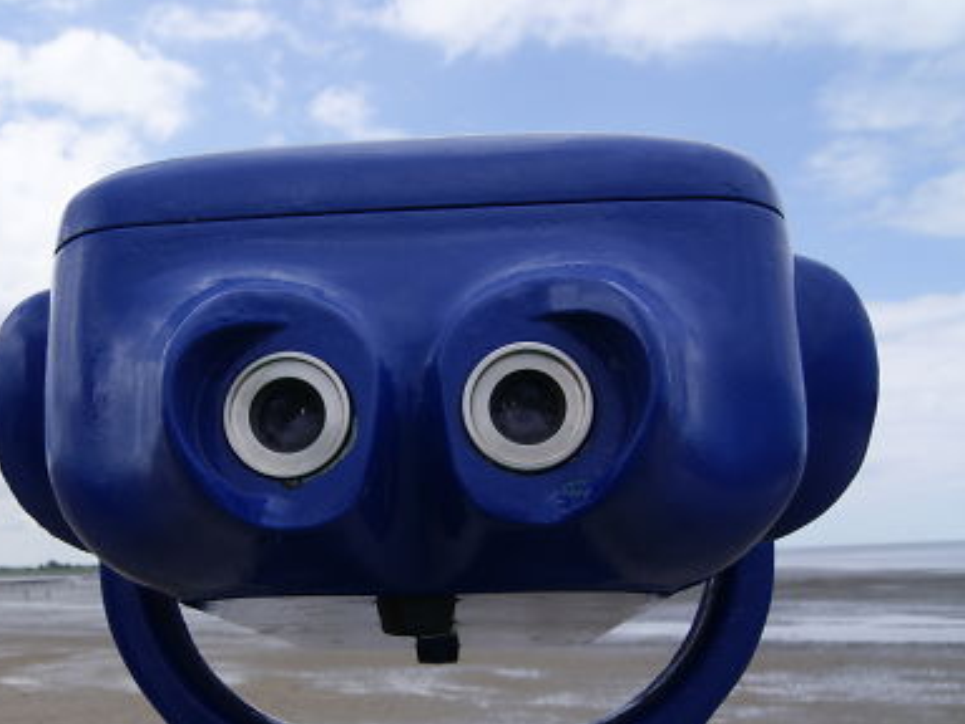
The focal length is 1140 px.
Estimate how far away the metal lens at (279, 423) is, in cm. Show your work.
Edge pixels: (222, 416), (351, 416)
True span: about 3.6 cm
Apparent span = 351 - 222 = 129 px
Distance = focal length * true span / apparent span = 1140 * 3.6 / 129 = 31.8 cm
